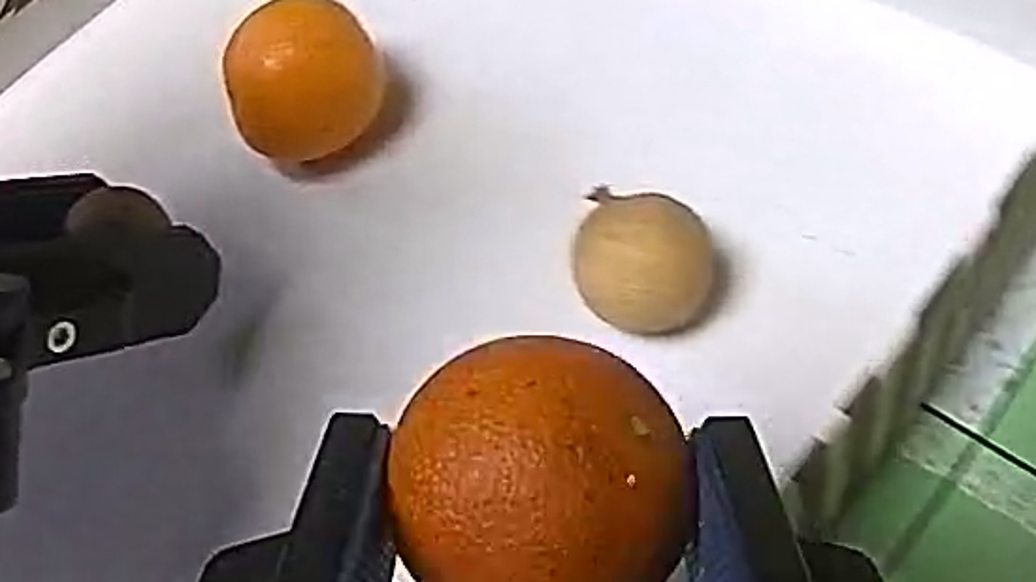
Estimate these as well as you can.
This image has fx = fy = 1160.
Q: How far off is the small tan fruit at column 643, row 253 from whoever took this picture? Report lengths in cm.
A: The distance between the lens and the small tan fruit at column 643, row 253 is 18.1 cm.
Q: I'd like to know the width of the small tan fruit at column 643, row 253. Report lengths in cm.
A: The breadth of the small tan fruit at column 643, row 253 is about 2.4 cm.
